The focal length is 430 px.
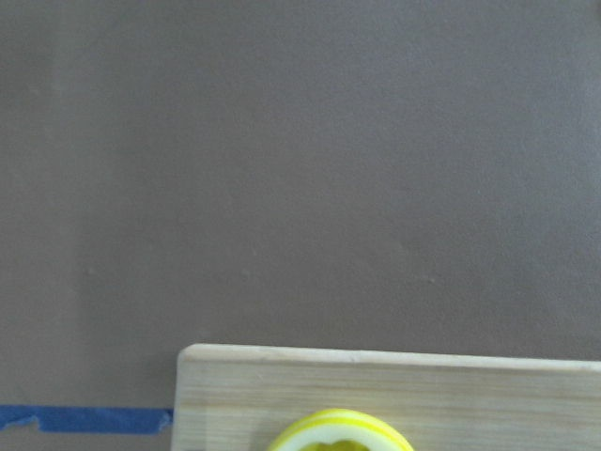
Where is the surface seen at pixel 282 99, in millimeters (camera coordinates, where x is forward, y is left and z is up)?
(194, 9, 56)

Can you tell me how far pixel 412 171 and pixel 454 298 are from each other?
0.056 metres

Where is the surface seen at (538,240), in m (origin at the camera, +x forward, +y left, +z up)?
(0.179, -0.098, -0.007)

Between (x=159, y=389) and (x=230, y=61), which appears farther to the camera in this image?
(x=230, y=61)

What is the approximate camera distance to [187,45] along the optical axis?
0.657 feet

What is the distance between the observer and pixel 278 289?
0.181m

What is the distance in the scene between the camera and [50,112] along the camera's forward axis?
0.652 ft

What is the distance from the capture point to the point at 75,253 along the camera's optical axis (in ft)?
0.618

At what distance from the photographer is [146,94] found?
0.649ft

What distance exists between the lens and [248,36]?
0.199 m

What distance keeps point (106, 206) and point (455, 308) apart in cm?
15.5

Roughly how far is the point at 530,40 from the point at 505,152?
5.3cm

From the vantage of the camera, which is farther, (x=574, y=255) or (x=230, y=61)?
(x=230, y=61)

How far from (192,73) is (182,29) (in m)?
0.023

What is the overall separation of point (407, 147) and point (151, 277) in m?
0.123

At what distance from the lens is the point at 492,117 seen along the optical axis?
0.187 meters

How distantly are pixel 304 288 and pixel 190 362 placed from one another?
0.053m

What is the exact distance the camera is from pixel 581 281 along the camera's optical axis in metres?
0.175

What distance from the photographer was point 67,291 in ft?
0.610

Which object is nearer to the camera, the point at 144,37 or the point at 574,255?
the point at 574,255

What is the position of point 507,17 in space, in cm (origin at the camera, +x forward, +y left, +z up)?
(19.4, -9.2, 9.3)
